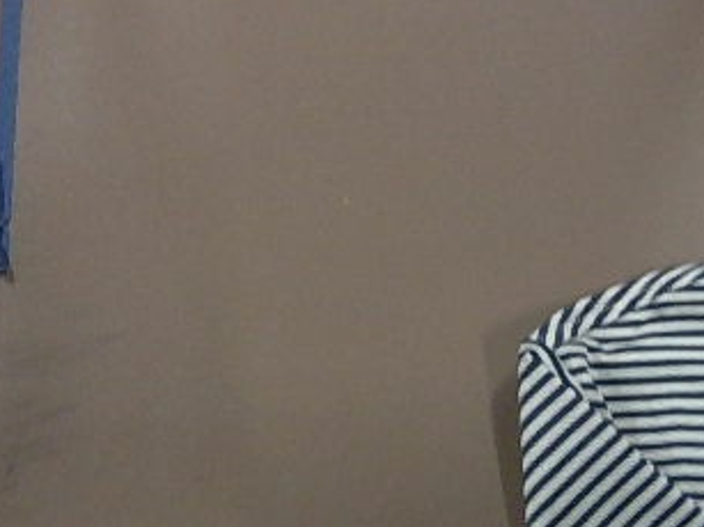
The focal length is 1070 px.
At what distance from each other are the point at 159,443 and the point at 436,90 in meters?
0.18

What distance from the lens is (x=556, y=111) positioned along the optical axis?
1.428 feet

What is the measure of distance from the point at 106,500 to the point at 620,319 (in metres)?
0.20

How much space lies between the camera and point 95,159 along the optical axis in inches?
17.92

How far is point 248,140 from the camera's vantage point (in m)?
0.45

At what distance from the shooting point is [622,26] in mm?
446

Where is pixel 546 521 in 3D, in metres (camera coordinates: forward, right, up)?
(0.365, 0.068, -0.090)

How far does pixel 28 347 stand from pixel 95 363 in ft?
0.09

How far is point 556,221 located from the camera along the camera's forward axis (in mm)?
417

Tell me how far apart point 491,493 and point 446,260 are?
9.4 cm

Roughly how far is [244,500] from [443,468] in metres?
0.07

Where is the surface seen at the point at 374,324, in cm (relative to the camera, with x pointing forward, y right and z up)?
(41.1, 0.9, -2.3)

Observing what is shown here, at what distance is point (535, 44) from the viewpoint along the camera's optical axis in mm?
449

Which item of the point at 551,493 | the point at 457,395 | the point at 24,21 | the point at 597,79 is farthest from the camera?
the point at 24,21

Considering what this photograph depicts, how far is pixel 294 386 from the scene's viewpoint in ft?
1.33

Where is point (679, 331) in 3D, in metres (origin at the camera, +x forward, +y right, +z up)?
(0.383, 0.121, -0.025)

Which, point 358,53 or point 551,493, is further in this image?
point 358,53

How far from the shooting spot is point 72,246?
44.1 cm

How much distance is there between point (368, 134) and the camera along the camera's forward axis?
44.3 cm

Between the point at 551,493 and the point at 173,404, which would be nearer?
the point at 551,493

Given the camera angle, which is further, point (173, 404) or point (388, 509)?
point (173, 404)

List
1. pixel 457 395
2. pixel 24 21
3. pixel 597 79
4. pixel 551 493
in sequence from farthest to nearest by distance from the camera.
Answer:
1. pixel 24 21
2. pixel 597 79
3. pixel 457 395
4. pixel 551 493

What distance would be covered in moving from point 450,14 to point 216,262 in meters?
0.14
